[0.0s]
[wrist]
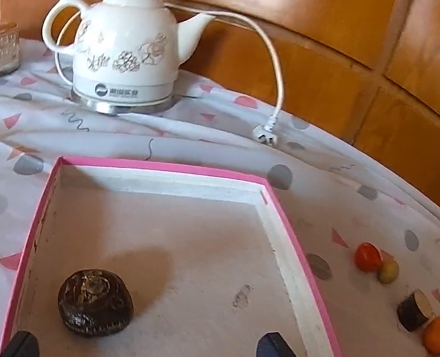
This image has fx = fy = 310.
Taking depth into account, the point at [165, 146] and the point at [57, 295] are 19.3 centimetres apart.
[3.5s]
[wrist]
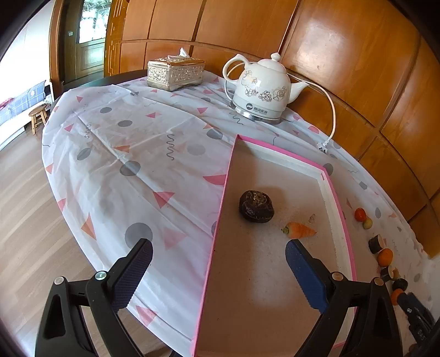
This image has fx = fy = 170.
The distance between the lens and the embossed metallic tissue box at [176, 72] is 39.5 centimetres.
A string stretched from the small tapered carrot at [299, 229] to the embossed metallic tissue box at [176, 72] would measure 50.0 centimetres.
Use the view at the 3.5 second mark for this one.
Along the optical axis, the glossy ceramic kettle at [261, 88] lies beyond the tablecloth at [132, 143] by 9.9 centimetres.
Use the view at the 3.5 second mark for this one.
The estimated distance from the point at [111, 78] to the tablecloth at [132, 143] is 53.1 centimetres.
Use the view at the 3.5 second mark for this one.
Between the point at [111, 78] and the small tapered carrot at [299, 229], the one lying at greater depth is the point at [111, 78].
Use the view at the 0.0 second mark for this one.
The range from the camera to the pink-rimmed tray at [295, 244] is 23.0 centimetres.
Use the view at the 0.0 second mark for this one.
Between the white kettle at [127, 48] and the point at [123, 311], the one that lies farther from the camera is the white kettle at [127, 48].
